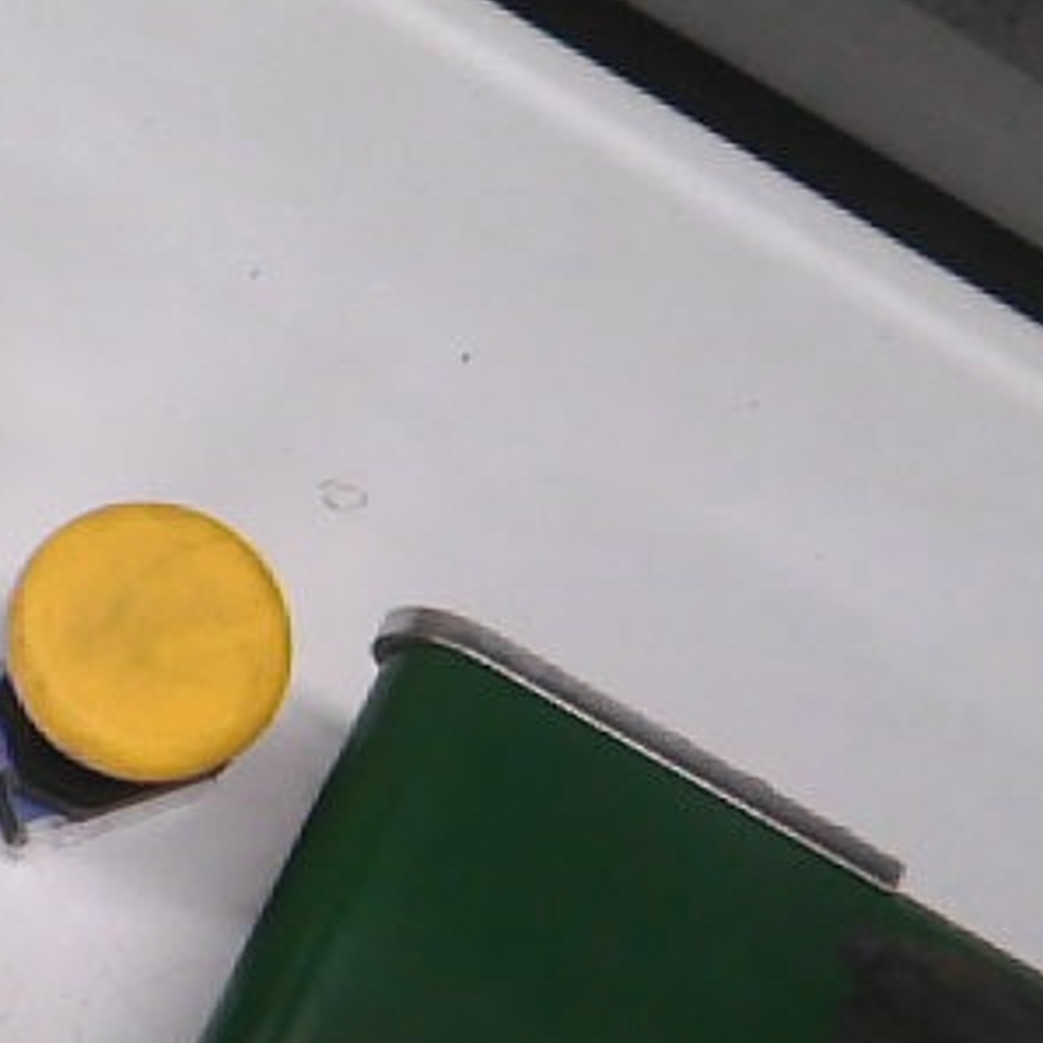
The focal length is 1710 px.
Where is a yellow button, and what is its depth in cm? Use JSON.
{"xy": [145, 614], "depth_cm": 22.4}
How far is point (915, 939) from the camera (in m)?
0.248
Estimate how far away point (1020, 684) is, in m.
0.343
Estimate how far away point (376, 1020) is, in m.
0.223
